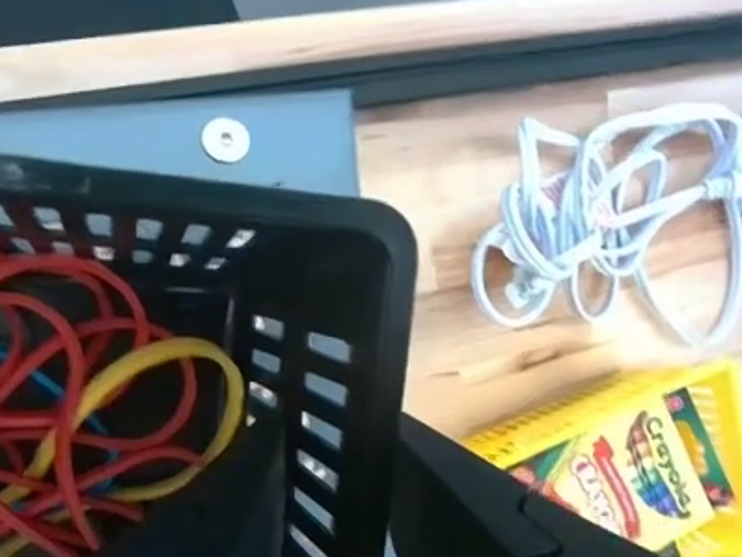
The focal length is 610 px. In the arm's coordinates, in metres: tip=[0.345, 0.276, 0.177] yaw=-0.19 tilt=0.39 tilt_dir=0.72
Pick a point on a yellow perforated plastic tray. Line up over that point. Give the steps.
Yellow perforated plastic tray: at (724, 541)
Going straight down, the gripper lands at: (339, 440)
Error right in the image ≈ 0.275 m
Error up in the image ≈ -0.104 m
Image right, in the arm's axes = (cos(yaw), sin(yaw)) = (cos(-0.19), sin(-0.19)) = (0.982, -0.189)
Image up, in the arm's axes = (-sin(yaw), cos(yaw)) = (0.189, 0.982)
Move = error right × image right + error up × image up = 0.275 × (0.982, -0.189) + (-0.104) × (0.189, 0.982) = (0.250, -0.154) m
New position = tip + move = (0.345, 0.276) + (0.250, -0.154) = (0.595, 0.122) m
Distance to move = √(0.250² + (-0.154)²) = 0.294 m
Lined up before the move (within 0.02 m)? 0.294 ≥ 0.02, so no
